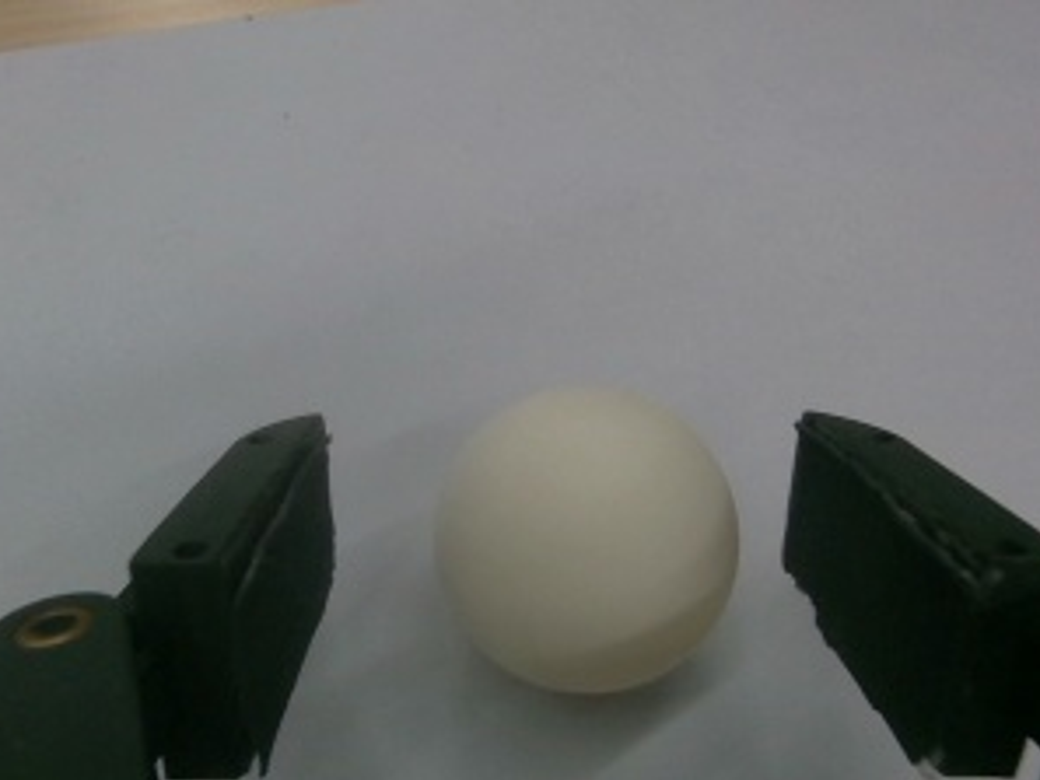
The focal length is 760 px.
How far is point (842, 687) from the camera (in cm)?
11.4
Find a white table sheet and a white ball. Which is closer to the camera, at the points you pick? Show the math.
White table sheet: pixel (621, 211), depth ≈ 17.3 cm
White ball: pixel (586, 533), depth ≈ 8.7 cm
Depths: 8.7 < 17.3
Closer to the camera: white ball
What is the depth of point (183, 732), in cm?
6.6
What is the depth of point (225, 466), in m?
0.081
